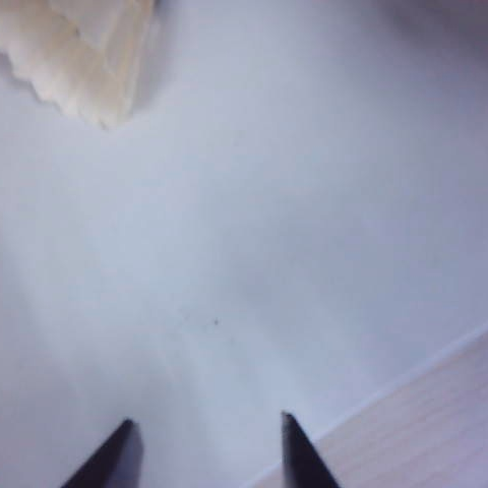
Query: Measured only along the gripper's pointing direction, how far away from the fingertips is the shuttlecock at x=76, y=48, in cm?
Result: 17
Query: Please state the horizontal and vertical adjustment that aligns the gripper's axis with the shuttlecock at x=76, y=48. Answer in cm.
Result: left by 8, up by 5
